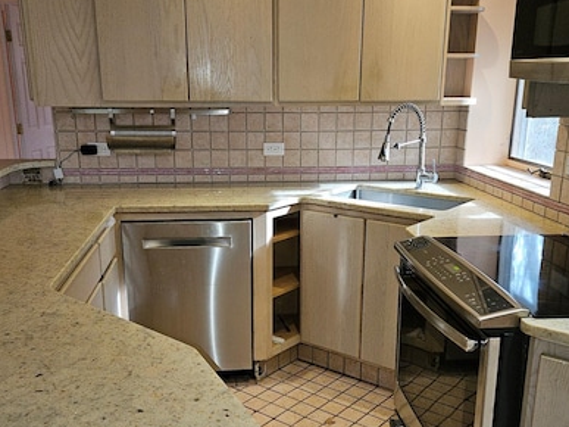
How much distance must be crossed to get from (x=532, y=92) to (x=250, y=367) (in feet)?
5.79

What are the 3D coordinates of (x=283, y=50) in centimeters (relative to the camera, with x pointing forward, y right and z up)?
(283, -1, 77)

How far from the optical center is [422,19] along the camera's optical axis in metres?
2.85

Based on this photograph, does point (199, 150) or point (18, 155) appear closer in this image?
point (199, 150)

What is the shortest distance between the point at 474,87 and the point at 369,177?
0.71 meters

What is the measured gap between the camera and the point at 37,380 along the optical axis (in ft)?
3.42

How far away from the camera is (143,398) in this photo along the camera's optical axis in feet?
3.23

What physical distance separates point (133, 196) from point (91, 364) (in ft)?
5.95

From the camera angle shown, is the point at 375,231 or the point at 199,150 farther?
the point at 199,150

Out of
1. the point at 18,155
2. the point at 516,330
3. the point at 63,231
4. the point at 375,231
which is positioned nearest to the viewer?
the point at 516,330

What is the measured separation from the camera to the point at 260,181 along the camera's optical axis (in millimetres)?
3232

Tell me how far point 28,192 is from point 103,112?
553 millimetres

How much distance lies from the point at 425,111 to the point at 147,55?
1493mm

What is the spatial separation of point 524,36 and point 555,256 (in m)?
0.73

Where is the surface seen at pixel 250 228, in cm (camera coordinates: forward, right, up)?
(271, -16, -7)

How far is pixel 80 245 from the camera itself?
1995 millimetres

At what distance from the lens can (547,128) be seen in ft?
9.20

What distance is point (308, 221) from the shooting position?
113 inches

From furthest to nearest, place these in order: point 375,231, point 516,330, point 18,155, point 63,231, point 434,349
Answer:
point 18,155 > point 375,231 > point 63,231 > point 434,349 > point 516,330

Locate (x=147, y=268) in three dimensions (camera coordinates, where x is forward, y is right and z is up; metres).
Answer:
(2.71, -0.64, -0.26)

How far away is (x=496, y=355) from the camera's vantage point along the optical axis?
4.68 feet

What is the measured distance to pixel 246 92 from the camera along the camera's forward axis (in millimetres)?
2866

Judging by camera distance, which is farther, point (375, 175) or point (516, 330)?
point (375, 175)
